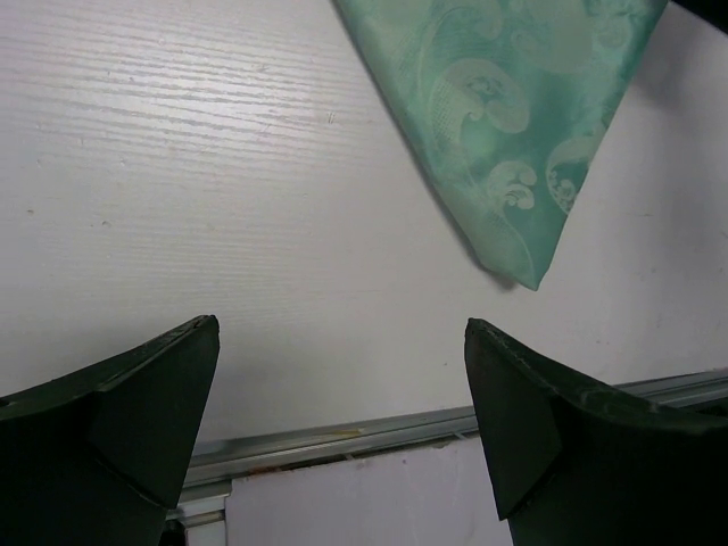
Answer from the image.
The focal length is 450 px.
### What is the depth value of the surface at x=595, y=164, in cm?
around 36.0 centimeters

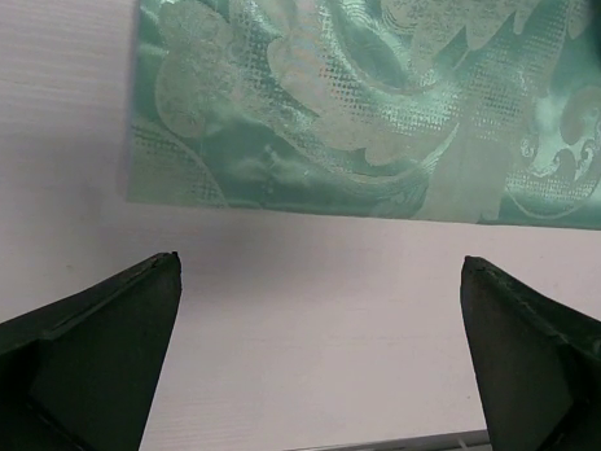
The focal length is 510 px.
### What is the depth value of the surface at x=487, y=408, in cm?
around 12.1 centimeters

